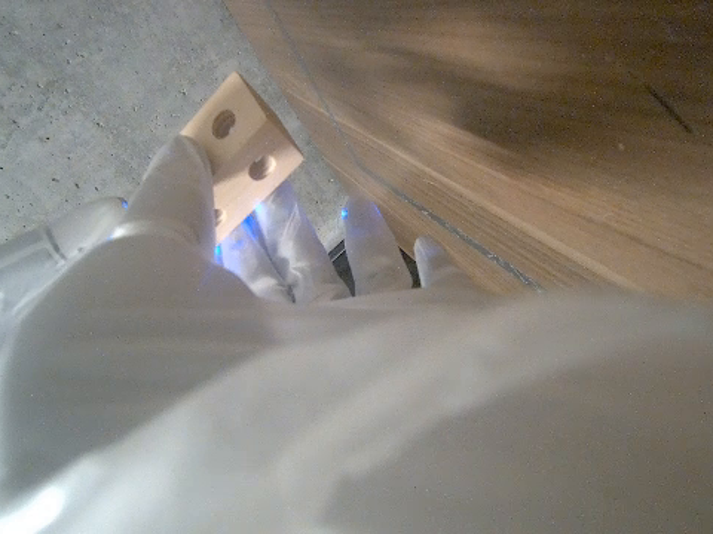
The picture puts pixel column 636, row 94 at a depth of 0.131 m.
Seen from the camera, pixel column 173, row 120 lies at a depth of 0.564 m.
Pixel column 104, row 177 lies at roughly 0.551 m from the camera.
